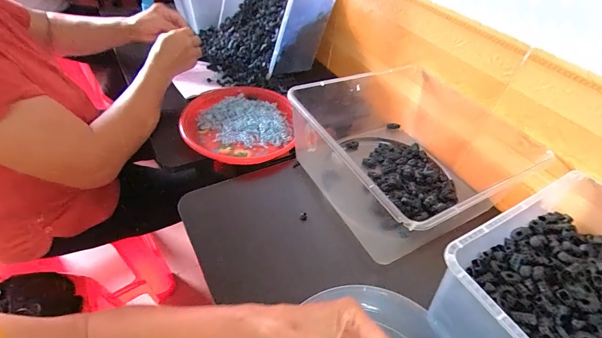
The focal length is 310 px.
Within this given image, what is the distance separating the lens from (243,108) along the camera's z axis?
26.45 inches

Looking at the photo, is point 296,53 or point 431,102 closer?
point 431,102

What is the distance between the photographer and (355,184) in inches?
22.25

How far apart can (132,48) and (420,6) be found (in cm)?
68.7

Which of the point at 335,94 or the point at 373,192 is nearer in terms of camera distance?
the point at 373,192

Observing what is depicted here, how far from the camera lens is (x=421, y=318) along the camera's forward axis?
0.374 m

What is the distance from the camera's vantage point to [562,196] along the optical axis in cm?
45.5

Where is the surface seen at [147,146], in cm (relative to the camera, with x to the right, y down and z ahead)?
(-29.7, -4.4, 60.6)

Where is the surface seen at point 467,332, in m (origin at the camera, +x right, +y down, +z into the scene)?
(0.178, 0.175, 0.335)

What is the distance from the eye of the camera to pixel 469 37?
534 mm

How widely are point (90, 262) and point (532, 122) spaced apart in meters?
1.433

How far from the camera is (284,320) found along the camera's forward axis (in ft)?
0.839

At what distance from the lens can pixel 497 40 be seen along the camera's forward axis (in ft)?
1.612

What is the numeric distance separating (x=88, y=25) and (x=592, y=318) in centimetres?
107.0

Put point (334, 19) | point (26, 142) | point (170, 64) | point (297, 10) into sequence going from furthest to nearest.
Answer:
point (334, 19) > point (297, 10) > point (170, 64) > point (26, 142)

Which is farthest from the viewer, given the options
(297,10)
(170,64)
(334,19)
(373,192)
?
(334,19)

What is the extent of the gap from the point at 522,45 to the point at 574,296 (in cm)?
34.7

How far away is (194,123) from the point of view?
628 mm

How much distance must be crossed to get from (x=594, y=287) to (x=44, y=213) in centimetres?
83.6

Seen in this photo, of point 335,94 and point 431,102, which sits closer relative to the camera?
point 335,94

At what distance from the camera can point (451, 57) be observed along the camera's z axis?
0.565m

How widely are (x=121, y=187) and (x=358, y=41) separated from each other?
2.225 ft

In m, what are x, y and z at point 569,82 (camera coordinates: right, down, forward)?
(0.370, -0.119, 0.431)
